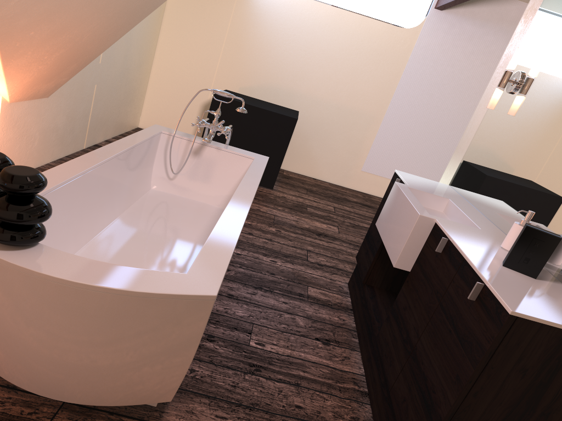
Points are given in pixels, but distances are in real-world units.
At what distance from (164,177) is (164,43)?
10.5 ft

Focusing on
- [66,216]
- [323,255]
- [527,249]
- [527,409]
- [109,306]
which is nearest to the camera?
[109,306]

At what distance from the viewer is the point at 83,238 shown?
7.15ft

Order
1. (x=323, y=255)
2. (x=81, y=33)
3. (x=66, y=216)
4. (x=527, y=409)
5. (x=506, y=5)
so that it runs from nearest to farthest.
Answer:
(x=527, y=409), (x=66, y=216), (x=81, y=33), (x=323, y=255), (x=506, y=5)

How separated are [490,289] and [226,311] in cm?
148

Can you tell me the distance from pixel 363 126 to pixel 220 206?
327 cm

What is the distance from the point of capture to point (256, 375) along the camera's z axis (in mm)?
2185

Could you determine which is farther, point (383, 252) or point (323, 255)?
point (323, 255)

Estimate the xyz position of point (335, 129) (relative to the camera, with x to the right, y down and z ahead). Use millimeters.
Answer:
(662, -1236, 5954)

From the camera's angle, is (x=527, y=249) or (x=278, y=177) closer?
(x=527, y=249)

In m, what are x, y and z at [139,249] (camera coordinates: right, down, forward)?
(-0.68, 0.09, 2.31)

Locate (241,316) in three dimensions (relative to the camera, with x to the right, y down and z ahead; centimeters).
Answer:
(-21, 46, 260)

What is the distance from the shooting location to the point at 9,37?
2.25 metres

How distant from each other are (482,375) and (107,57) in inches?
166

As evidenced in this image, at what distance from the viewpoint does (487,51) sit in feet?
18.3

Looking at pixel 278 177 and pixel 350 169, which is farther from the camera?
pixel 350 169

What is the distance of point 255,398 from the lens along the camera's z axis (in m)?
2.05

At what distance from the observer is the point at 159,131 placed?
3.09 meters

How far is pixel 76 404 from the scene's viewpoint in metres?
1.74

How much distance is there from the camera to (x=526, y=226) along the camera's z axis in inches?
65.1

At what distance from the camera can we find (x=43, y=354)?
142 centimetres

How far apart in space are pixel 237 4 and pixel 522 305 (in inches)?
202

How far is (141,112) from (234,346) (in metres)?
4.43
